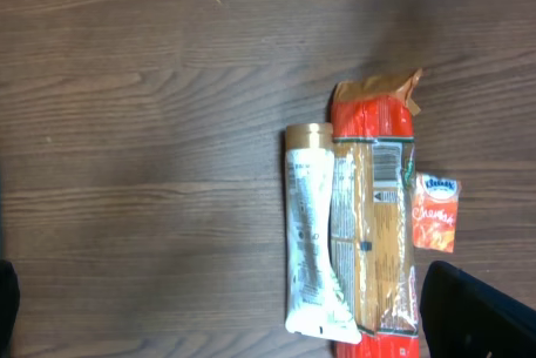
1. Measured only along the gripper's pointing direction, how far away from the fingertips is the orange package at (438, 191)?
The orange package at (438, 191): 9.9 in.
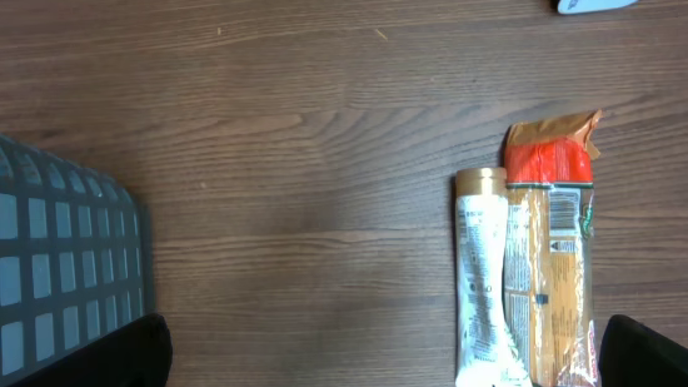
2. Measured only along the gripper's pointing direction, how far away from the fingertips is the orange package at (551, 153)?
The orange package at (551, 153): 10.9 in.
